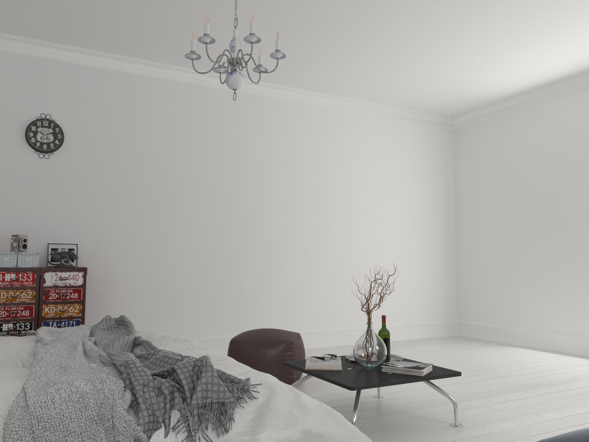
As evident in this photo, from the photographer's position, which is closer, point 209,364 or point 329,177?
point 209,364

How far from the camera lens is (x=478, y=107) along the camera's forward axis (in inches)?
263

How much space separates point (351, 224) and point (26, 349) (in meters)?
4.34

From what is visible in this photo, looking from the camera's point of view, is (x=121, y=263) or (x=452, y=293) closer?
(x=121, y=263)

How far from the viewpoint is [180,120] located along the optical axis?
5387 mm

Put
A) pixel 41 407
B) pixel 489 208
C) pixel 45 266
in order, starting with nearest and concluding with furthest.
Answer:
pixel 41 407 < pixel 45 266 < pixel 489 208

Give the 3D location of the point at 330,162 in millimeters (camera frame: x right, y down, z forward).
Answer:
(440, -714, 6241)

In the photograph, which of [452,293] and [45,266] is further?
[452,293]

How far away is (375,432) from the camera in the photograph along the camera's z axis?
9.65 feet

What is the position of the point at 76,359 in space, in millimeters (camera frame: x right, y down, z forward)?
(-883, 564, 2070)

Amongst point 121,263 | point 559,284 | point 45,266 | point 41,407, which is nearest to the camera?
point 41,407

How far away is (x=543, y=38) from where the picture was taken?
4.67 metres

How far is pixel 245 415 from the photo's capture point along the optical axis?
1801mm

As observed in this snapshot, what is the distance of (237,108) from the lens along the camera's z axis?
5.71 m

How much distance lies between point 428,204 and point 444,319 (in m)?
1.59

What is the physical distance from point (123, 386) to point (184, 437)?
258mm

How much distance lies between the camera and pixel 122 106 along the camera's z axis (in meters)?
5.12

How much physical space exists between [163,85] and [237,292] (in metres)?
2.33

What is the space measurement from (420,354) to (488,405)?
1.99m

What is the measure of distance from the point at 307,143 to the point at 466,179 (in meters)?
2.41

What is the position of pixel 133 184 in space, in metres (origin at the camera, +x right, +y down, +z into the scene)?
(-1.61, -0.37, 5.11)

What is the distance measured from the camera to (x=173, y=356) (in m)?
1.94

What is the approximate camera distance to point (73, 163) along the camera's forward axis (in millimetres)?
4861
